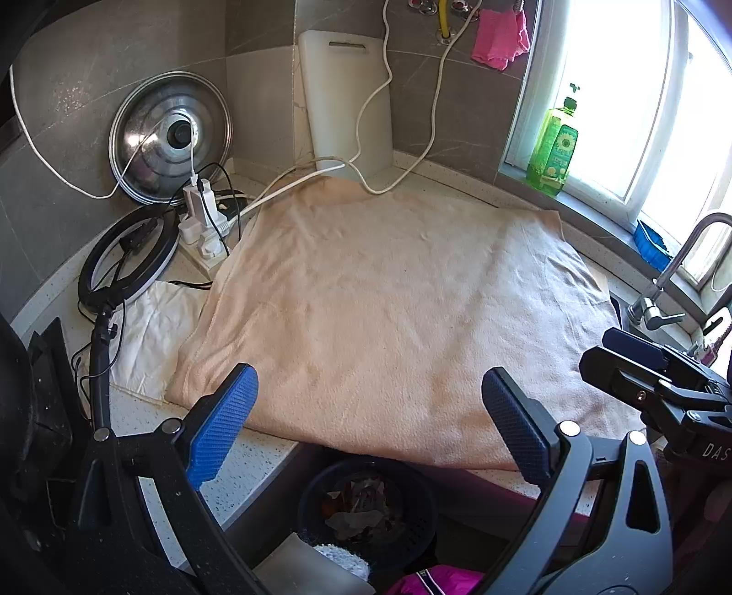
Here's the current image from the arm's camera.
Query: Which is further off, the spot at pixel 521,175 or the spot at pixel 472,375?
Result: the spot at pixel 521,175
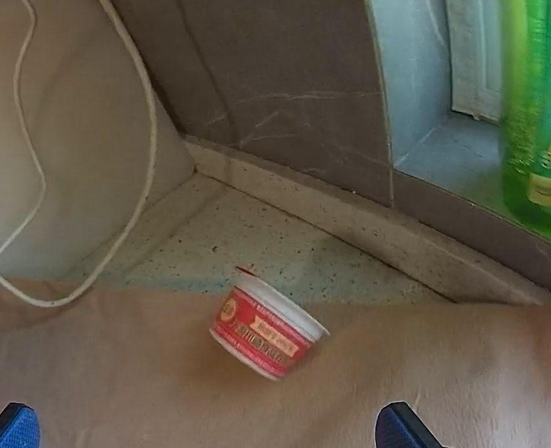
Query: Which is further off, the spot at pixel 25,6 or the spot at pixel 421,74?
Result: the spot at pixel 25,6
